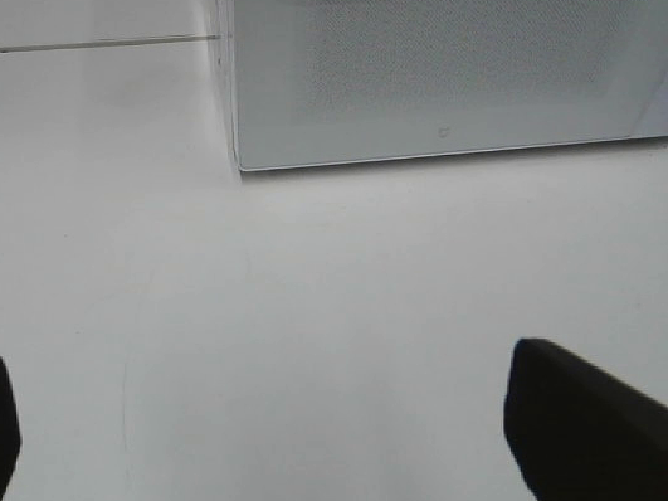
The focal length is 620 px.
**Which way should the end effector shift to line up with the white box-shaped microwave oven at column 429, row 67, left or right?**
Right

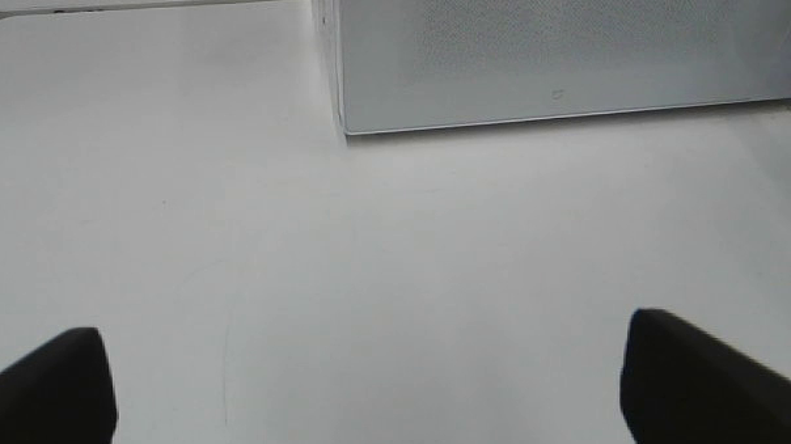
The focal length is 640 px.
**Which way should the end effector shift to line up with the microwave at column 554, row 26, left or right?**
Right

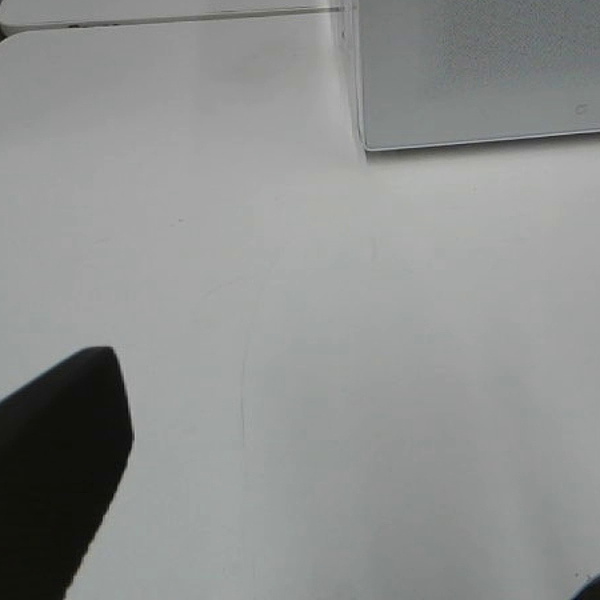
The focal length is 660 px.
**Which way should the end effector shift to line up with the microwave at column 580, row 54, left or right?**
Right

